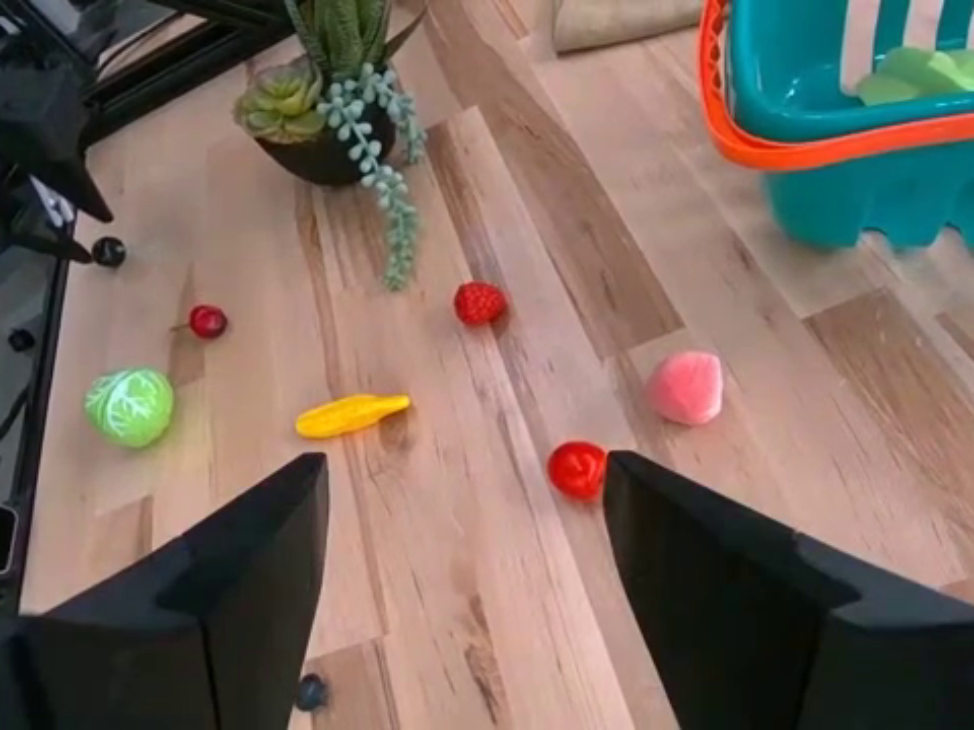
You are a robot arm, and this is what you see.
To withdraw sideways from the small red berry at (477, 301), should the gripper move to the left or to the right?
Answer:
left
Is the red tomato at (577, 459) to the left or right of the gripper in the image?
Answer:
right
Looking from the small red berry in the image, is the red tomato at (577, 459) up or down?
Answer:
down
